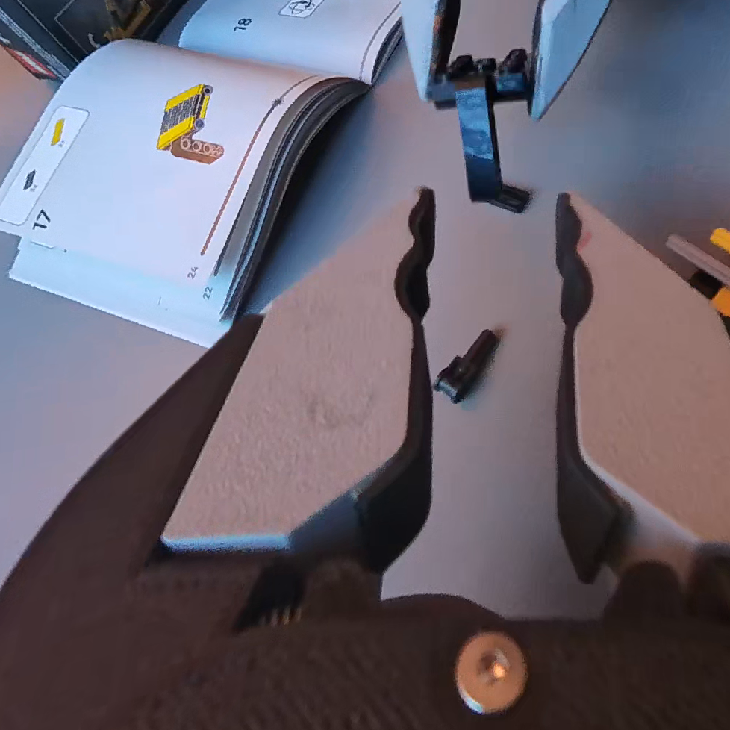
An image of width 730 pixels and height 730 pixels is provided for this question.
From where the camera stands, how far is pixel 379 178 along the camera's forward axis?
0.715ft

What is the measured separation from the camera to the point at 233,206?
0.198 metres

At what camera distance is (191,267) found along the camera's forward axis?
0.201 m

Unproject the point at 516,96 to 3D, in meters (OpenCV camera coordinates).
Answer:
(0.039, -0.070, 0.142)

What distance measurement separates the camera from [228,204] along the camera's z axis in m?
0.199

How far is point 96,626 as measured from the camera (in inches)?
2.71

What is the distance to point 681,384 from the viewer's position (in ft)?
0.249

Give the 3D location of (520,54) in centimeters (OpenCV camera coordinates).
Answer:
(4.1, -8.2, 14.2)

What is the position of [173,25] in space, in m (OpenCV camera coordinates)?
(-0.089, -0.164, 0.288)

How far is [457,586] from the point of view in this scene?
0.546 feet

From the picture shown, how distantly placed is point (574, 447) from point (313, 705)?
3.7 cm

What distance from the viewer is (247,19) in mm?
261

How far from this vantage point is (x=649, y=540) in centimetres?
6.5
